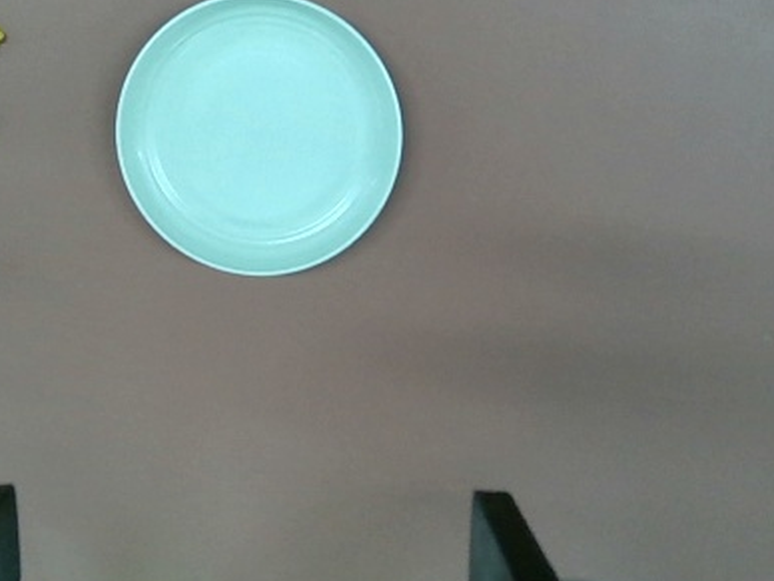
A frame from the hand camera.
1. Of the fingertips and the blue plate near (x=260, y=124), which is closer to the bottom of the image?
The fingertips are nearer the bottom of the image than the blue plate near (x=260, y=124).
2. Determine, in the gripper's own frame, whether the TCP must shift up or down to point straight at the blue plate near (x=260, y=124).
Move up.
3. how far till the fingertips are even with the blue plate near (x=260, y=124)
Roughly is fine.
40 cm more.
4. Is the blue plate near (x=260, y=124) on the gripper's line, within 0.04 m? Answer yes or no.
No.
